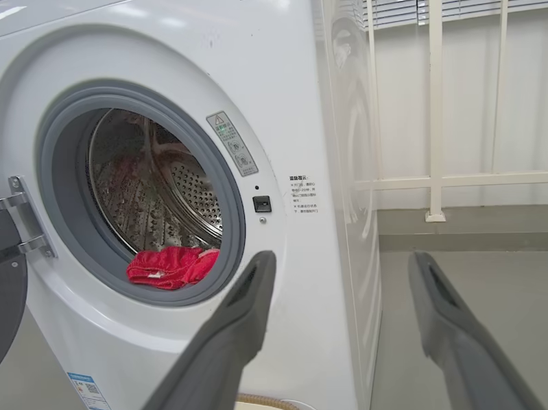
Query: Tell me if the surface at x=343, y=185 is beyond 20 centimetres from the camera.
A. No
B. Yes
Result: B. Yes
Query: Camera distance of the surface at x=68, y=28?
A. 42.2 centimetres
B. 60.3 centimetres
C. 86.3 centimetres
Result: A. 42.2 centimetres
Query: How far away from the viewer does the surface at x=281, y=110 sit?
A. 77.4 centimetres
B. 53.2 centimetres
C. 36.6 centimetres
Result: C. 36.6 centimetres
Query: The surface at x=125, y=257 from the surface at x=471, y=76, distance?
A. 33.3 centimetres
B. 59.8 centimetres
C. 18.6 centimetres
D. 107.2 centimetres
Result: D. 107.2 centimetres
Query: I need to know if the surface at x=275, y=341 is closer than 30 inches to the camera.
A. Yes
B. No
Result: A. Yes
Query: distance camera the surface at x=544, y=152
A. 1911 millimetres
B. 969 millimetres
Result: B. 969 millimetres
